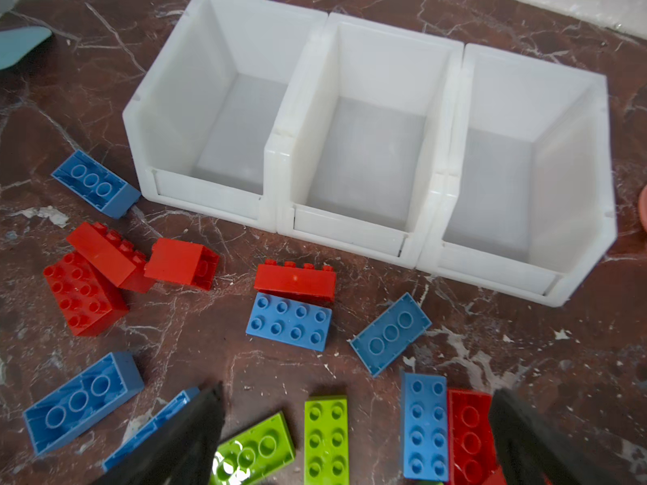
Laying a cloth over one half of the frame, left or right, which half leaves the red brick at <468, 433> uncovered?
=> Left
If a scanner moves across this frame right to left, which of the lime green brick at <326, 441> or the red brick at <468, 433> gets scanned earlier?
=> The red brick
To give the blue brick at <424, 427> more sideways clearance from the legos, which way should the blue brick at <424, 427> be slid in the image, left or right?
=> Right
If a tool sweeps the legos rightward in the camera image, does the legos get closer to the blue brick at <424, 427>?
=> Yes
